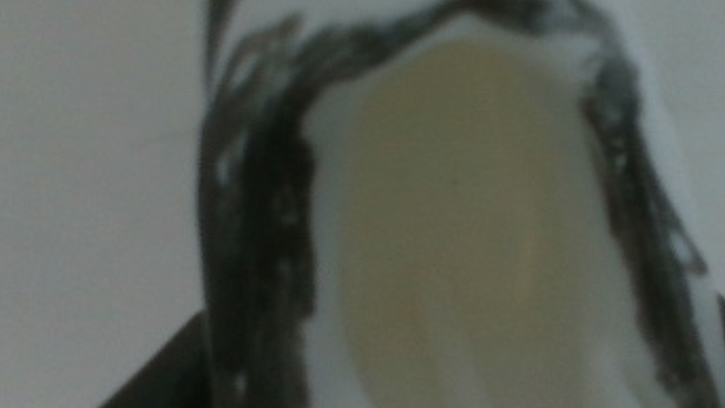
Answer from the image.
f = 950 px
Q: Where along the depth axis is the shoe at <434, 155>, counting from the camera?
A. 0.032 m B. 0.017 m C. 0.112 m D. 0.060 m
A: C
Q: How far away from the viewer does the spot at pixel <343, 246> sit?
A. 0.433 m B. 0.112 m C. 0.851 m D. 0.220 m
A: B
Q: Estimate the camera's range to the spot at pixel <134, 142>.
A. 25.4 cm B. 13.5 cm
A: B
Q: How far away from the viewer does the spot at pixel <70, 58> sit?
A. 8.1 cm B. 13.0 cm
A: B
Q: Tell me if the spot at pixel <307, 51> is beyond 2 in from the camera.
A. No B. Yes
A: B
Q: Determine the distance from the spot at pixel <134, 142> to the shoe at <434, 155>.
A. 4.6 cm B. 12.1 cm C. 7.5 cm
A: A
